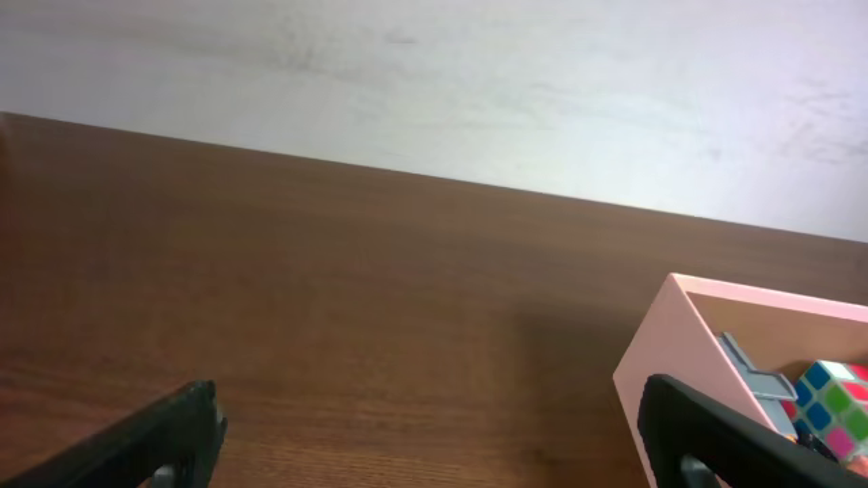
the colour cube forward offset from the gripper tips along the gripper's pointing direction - 5.7 inches
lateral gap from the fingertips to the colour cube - Right: 10.4 inches
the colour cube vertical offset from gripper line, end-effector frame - Down: 6.3 inches
